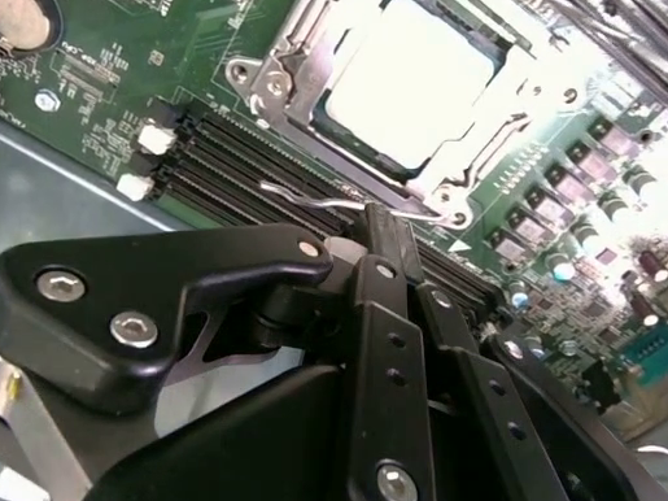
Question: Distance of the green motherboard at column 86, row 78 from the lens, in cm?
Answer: 17.7 centimeters

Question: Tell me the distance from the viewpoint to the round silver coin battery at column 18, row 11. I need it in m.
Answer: 0.162 meters

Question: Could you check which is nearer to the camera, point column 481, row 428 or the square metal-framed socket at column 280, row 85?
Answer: point column 481, row 428

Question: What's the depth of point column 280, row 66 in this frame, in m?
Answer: 0.165 meters

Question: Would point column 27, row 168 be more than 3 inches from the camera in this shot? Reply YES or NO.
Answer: YES

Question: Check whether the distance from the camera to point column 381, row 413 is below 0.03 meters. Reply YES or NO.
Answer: NO

